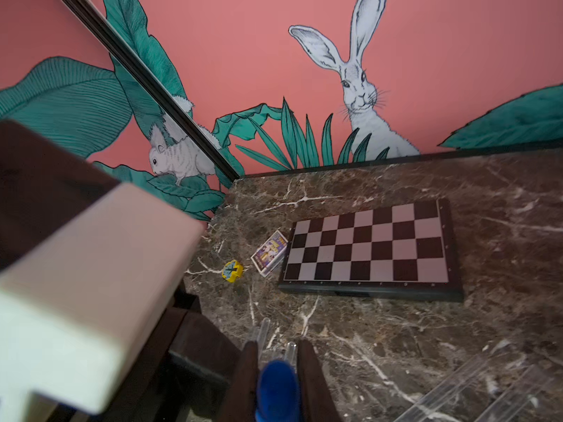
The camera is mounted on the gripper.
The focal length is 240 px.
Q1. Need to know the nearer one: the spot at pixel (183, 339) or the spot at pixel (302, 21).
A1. the spot at pixel (183, 339)

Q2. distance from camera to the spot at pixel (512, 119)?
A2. Depth: 39.4 centimetres.

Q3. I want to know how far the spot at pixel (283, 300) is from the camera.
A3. Its depth is about 45.7 centimetres.

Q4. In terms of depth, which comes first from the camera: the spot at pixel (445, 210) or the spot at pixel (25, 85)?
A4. That's the spot at pixel (445, 210).

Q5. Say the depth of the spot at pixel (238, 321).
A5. Close to 48.7 centimetres.

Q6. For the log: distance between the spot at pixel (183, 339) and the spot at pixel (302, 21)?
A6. Roughly 48.5 centimetres.

